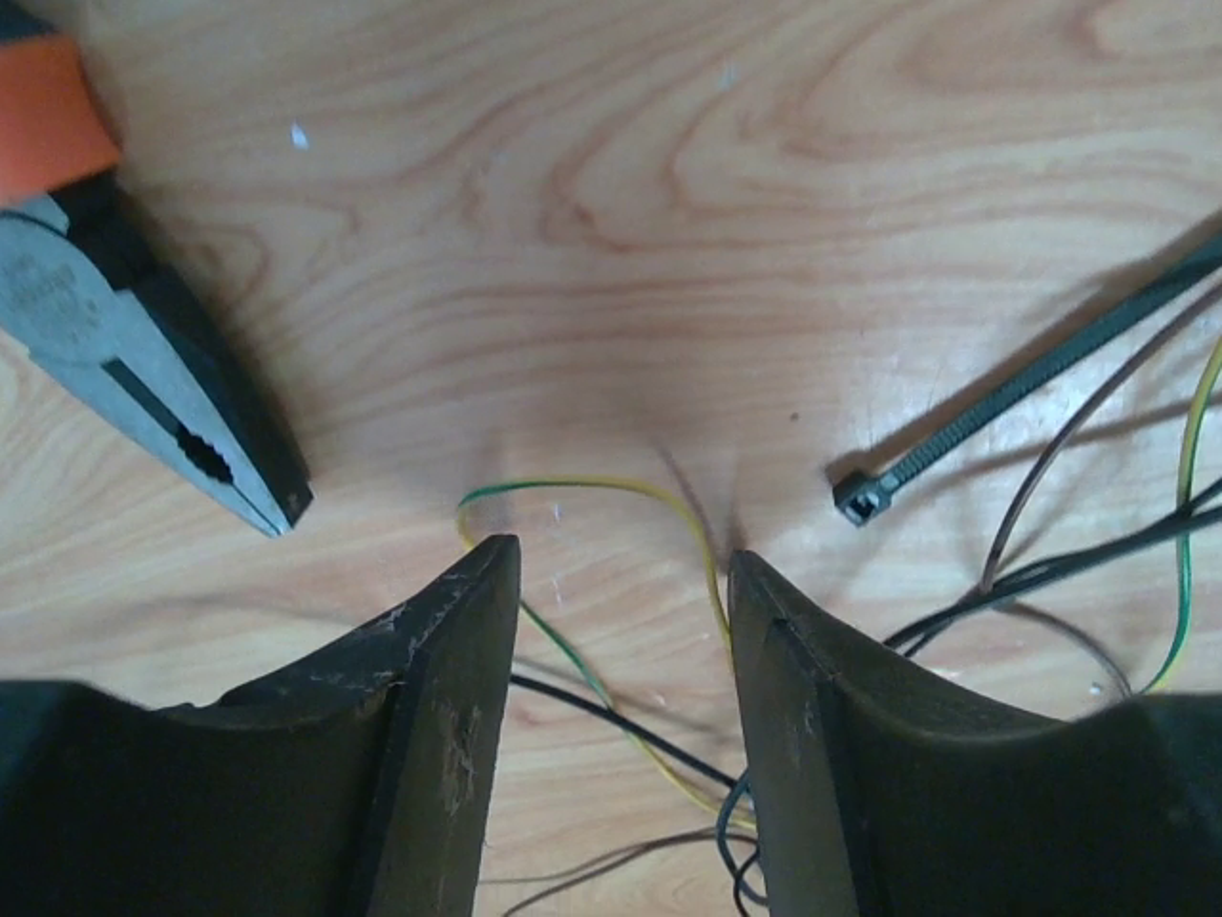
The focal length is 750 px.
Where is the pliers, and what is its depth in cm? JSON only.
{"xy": [107, 316], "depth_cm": 11.9}
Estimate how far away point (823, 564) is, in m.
0.150
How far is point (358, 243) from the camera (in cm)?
12.4
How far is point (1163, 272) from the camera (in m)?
0.109
